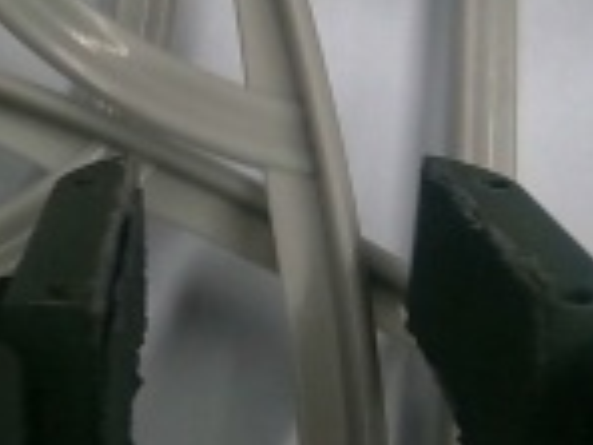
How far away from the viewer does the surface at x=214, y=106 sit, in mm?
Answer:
It's 101 mm away.
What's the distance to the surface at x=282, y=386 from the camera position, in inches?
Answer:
Looks like 5.3 in.
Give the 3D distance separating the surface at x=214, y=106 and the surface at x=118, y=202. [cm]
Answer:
Somewhere around 1.9 cm.
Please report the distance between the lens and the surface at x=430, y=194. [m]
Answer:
That's 0.100 m.
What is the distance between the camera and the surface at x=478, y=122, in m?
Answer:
It's about 0.149 m away.
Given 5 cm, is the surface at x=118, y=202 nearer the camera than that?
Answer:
nope
